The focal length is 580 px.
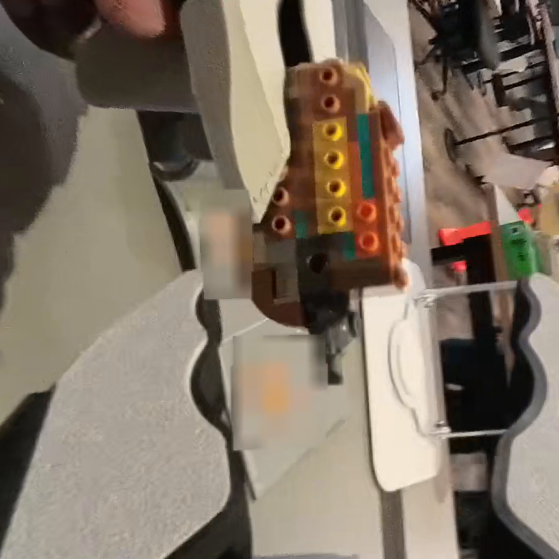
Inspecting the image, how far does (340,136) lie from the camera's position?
158mm

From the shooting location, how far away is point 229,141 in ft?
0.497

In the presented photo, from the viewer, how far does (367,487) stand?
1.468ft

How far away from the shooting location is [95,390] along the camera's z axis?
0.310 ft

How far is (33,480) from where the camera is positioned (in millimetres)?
80

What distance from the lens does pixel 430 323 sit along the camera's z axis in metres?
0.625

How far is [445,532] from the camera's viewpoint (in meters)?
0.568

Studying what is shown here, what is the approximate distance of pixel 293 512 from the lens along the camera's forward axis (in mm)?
362
